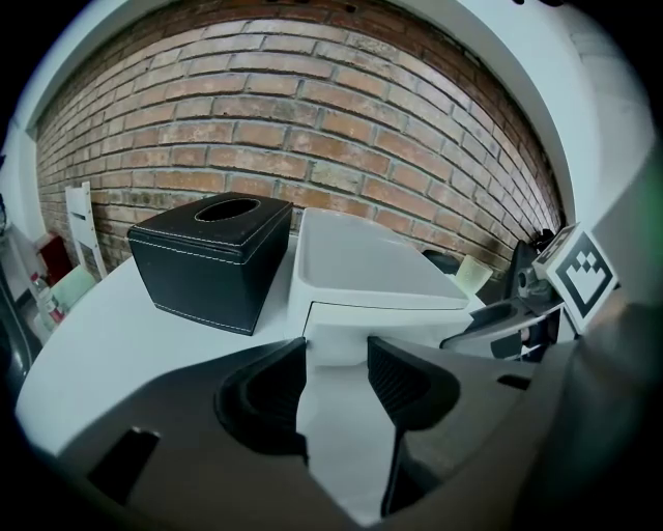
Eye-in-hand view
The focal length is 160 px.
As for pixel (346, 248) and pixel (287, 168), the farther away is pixel (287, 168).
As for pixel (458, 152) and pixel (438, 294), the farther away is pixel (458, 152).
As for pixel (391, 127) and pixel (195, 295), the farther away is pixel (391, 127).
